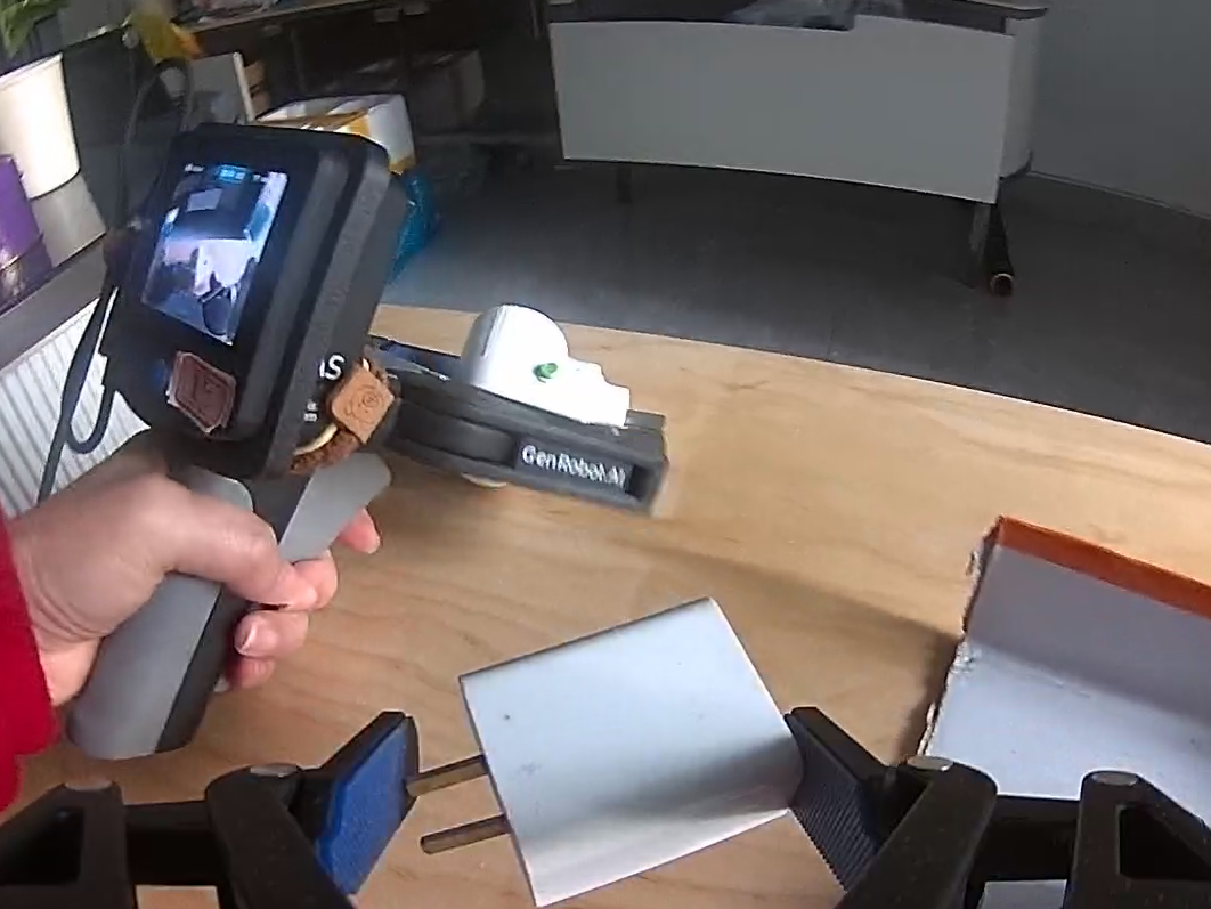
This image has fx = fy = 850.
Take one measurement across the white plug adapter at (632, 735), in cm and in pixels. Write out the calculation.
True size ≈ 3.6 cm
Opposite edges: (596, 633), (677, 859)
Size in the image = √((677 − 596)² + (859 − 633)²) = 240 px
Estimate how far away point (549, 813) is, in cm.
11.1
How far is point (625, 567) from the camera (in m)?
0.275
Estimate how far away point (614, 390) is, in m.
0.294
